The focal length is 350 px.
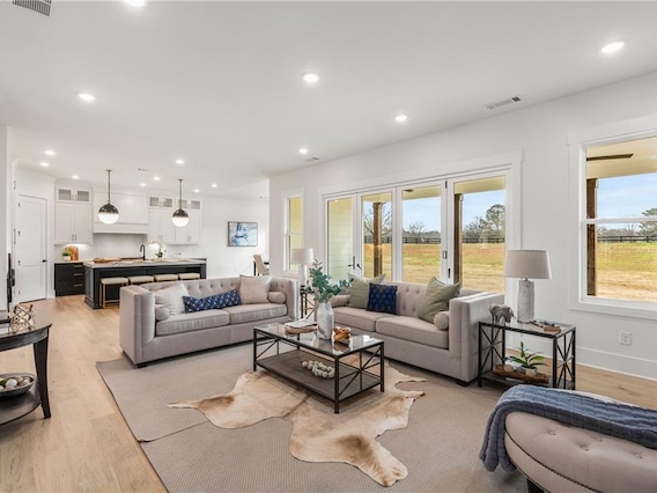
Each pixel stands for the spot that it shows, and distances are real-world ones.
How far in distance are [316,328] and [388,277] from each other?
2551mm

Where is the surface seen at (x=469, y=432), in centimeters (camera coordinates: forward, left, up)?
(246, -96, -127)

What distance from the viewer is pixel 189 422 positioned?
249cm

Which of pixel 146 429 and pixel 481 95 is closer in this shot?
pixel 146 429

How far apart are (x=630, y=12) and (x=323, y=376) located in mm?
3459

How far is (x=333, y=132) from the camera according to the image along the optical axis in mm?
4940

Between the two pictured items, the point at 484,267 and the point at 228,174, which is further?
the point at 228,174

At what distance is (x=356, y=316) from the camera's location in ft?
13.8

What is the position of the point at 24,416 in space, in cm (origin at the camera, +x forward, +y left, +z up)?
(245, 215, -120)

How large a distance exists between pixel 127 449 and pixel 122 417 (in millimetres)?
493

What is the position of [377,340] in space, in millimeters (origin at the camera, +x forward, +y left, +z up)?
(3136, -432, -832)

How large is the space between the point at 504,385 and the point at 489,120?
311 centimetres

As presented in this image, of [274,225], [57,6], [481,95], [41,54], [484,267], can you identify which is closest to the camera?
[57,6]

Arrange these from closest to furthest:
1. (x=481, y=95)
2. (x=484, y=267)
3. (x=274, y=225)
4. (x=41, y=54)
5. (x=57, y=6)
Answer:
(x=57, y=6) < (x=41, y=54) < (x=481, y=95) < (x=484, y=267) < (x=274, y=225)

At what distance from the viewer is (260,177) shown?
8178mm

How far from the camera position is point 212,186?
9604mm

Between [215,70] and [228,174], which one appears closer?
[215,70]

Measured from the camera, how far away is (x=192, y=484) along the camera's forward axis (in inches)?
74.1

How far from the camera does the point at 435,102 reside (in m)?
3.95

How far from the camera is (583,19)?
8.24 feet

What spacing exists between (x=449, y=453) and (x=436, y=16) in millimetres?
2871

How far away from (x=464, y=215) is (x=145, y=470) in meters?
4.37

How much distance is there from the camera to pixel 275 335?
3.33 m
